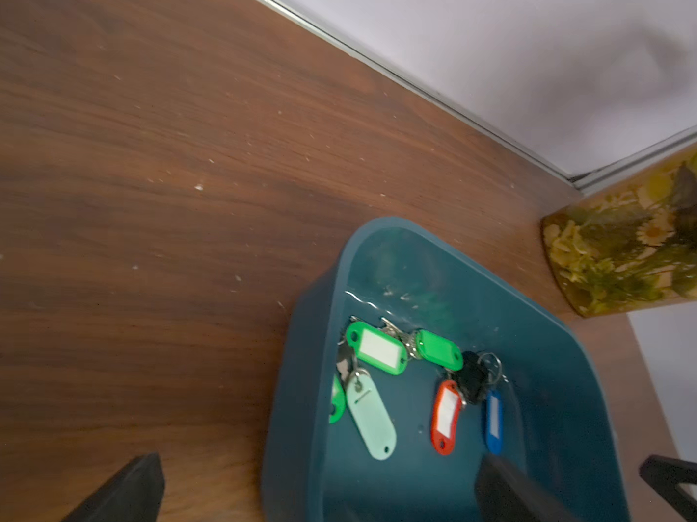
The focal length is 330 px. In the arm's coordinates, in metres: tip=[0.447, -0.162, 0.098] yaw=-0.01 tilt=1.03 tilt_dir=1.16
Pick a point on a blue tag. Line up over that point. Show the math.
Blue tag: pixel (494, 398)
Going straight down, the gripper lands at: (222, 453)
Error right in the image ~ 0.218 m
Error up in the image ~ 0.032 m
Image right, in the arm's axes = (cos(yaw), sin(yaw)) = (cos(-0.01), sin(-0.01)) = (1.000, -0.010)
Image up, in the arm's axes = (-sin(yaw), cos(yaw)) = (0.010, 1.000)
Move = error right * image right + error up * image up = 0.218 * (1.000, -0.010) + 0.032 * (0.010, 1.000) = (0.218, 0.030) m
Target = tip + move = (0.447, -0.162) + (0.218, 0.030) = (0.665, -0.132) m
Length of the move = sqrt(0.218**2 + 0.030**2) = 0.220 m
Lined up before moving (within 0.02 m)? 0.220 >= 0.02, so no
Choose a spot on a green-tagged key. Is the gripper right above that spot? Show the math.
Green-tagged key: pixel (379, 349)
Going straight down, the gripper lands at: (222, 453)
Error right in the image ~ 0.095 m
Error up in the image ~ 0.054 m
Image right, in the arm's axes = (cos(yaw), sin(yaw)) = (cos(-0.01), sin(-0.01)) = (1.000, -0.010)
Image up, in the arm's axes = (-sin(yaw), cos(yaw)) = (0.010, 1.000)
Move = error right * image right + error up * image up = 0.095 * (1.000, -0.010) + 0.054 * (0.010, 1.000) = (0.096, 0.053) m
Target = tip + move = (0.447, -0.162) + (0.096, 0.053) = (0.543, -0.109) m
Length of the move = sqrt(0.096**2 + 0.053**2) = 0.110 m
Lined up (within 0.02 m)? 0.110 >= 0.02, so no
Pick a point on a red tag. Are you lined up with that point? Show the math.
Red tag: pixel (447, 404)
Going straight down, the gripper lands at: (222, 453)
Error right in the image ~ 0.159 m
Error up in the image ~ 0.026 m
Image right, in the arm's axes = (cos(yaw), sin(yaw)) = (cos(-0.01), sin(-0.01)) = (1.000, -0.010)
Image up, in the arm's axes = (-sin(yaw), cos(yaw)) = (0.010, 1.000)
Move = error right * image right + error up * image up = 0.159 * (1.000, -0.010) + 0.026 * (0.010, 1.000) = (0.159, 0.024) m
Target = tip + move = (0.447, -0.162) + (0.159, 0.024) = (0.606, -0.138) m
Length of the move = sqrt(0.159**2 + 0.024**2) = 0.161 m
Lined up (within 0.02 m)? 0.161 >= 0.02, so no
